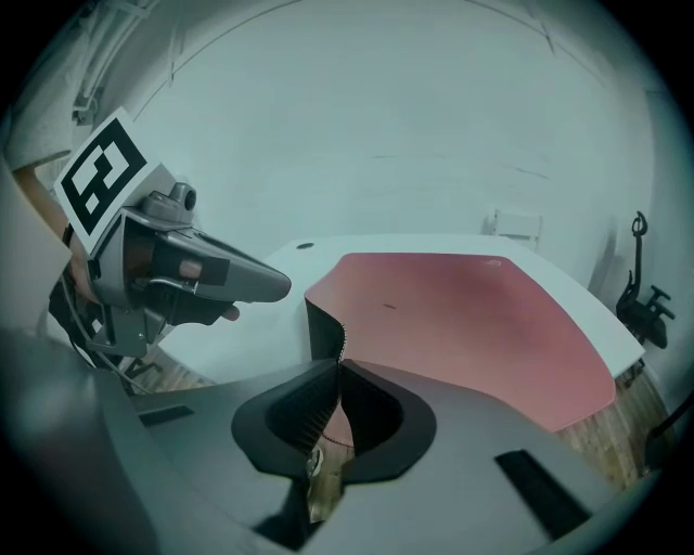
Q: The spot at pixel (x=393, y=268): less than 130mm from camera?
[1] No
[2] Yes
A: [1] No
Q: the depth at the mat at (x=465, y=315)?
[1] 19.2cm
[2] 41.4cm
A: [1] 19.2cm
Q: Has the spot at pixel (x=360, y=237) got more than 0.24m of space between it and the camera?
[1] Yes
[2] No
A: [1] Yes
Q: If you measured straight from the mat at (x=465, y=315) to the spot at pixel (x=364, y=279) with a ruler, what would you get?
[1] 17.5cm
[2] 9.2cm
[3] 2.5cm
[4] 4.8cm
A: [1] 17.5cm
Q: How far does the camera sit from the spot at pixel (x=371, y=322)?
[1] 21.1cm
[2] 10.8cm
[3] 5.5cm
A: [1] 21.1cm
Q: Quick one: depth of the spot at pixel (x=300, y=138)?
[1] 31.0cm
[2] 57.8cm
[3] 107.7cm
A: [2] 57.8cm
